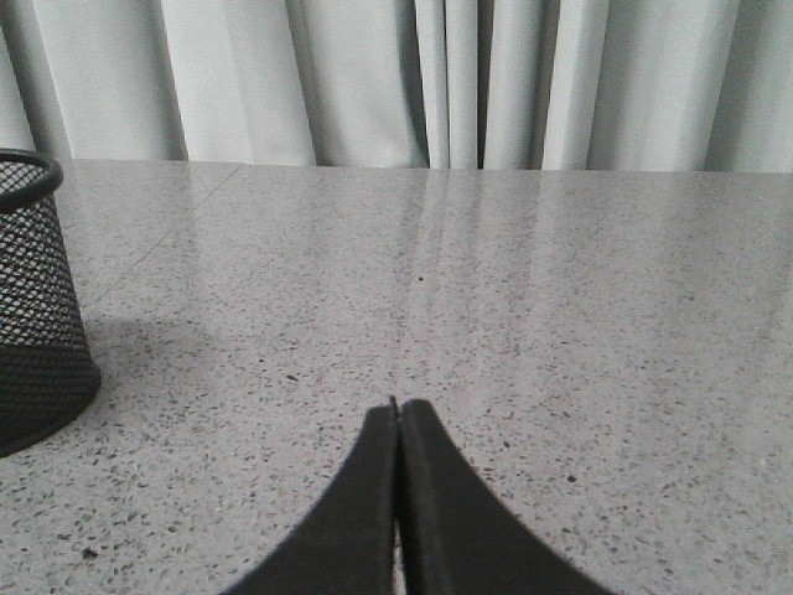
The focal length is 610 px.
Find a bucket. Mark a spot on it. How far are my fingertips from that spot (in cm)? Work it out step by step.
Where the fingertips would meet: pixel (404, 449), depth ≈ 11.7 cm
Bucket: pixel (34, 296), depth ≈ 22.6 cm
Ahead = object depth − fingertip depth = 22.6 − 11.7 = 10.9 cm
Right of the fingertips ≈ -13.6 cm
Down from the fingertips ≈ -2.7 cm
Straight-line distance = √(ahead² + right² + down²) = √(10.9² + (-13.6)² + (-2.7)²) = 17.6 cm
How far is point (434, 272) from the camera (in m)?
0.380
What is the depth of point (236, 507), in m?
0.208
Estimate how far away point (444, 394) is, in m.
0.266
